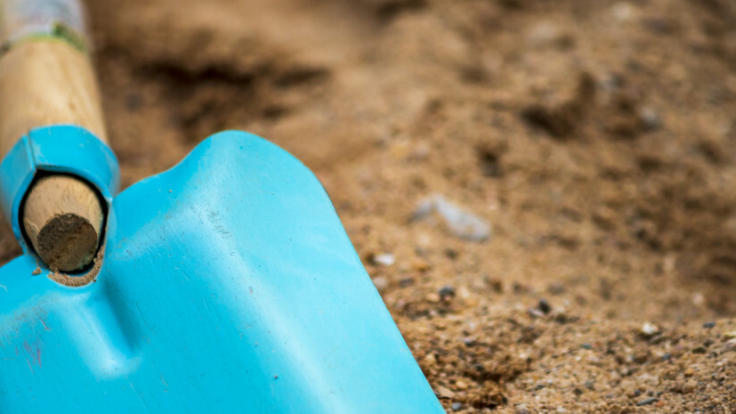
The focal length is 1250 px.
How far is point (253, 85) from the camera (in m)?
0.373
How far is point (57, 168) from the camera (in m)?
0.278
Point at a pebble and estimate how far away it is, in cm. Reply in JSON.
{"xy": [453, 218], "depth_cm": 32.4}
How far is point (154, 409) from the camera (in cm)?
24.7
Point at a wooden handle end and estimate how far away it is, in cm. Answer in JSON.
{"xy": [64, 223], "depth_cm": 26.8}
